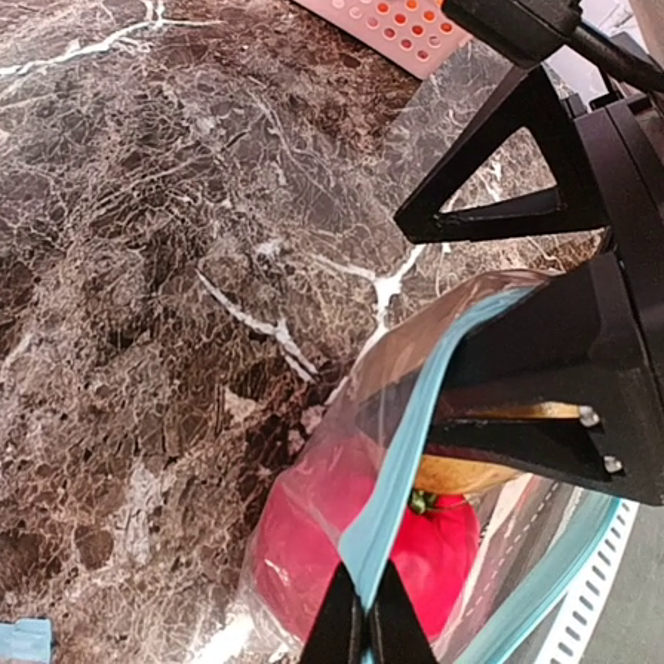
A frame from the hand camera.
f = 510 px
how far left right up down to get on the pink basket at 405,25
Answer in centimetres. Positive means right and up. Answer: 3.1, 14.1
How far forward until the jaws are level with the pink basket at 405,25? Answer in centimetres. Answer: 31.2
